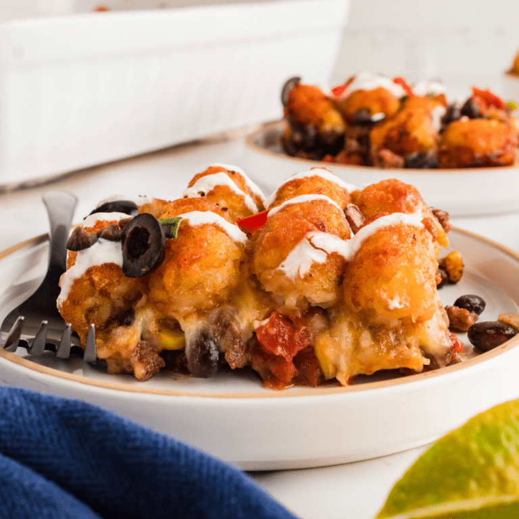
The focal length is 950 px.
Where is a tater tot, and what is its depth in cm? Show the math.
Pixel: (299, 251)
Endpoints: (291, 307), (310, 196)
Size in pixels = √((310 - 291)² + (307 - 196)²) = 113 px
True size ≈ 2.9 cm
Distance from the camera = focal length · true size / size in pixels = 950 · 2.9 / 113 = 24.4 cm
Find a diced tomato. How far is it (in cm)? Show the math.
Pixel: (282, 336)
Endpoints: (257, 328), (308, 345)
Size in pixels = √((308 - 257)² + (345 - 328)²) = 54 px
True size ≈ 1.4 cm
Distance from the camera = focal length · true size / size in pixels = 950 · 1.4 / 54 = 24.6 cm
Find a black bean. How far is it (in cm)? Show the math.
Pixel: (202, 353)
Endpoints: (201, 329), (204, 378)
Size in pixels = √((204 - 201)² + (378 - 329)²) = 49 px
True size ≈ 1.2 cm
Distance from the camera = focal length · true size / size in pixels = 950 · 1.2 / 49 = 23.3 cm
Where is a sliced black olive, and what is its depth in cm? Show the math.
Pixel: (142, 246)
Endpoints: (136, 277), (148, 213)
Size in pixels = √((148 - 136)² + (277 - 213)²) = 65 px
True size ≈ 1.7 cm
Distance from the camera = focal length · true size / size in pixels = 950 · 1.7 / 65 = 24.8 cm
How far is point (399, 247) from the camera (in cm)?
24.0
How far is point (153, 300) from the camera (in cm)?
24.8
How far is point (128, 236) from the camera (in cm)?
24.6
